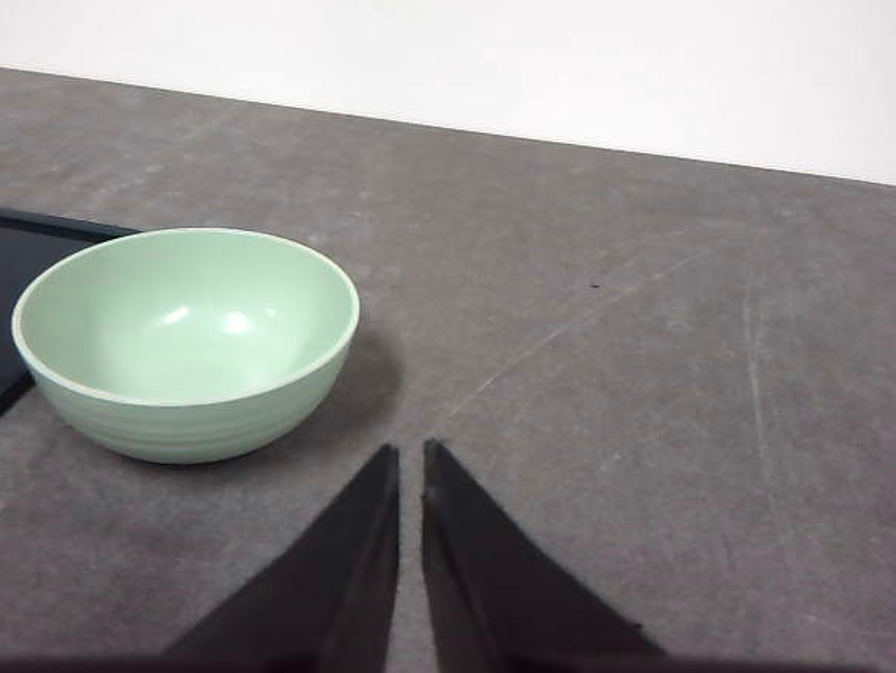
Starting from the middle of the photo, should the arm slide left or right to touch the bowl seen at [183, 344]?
left
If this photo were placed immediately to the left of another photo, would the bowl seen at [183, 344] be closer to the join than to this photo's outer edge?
no
